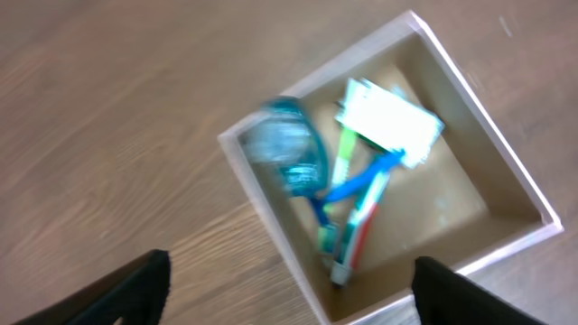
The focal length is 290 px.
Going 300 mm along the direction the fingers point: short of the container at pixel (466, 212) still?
no
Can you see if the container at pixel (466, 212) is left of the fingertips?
no
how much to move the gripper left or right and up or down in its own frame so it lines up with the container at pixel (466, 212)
right 186 mm; down 109 mm
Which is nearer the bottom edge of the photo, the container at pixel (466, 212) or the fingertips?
the fingertips
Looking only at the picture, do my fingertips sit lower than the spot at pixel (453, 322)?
no
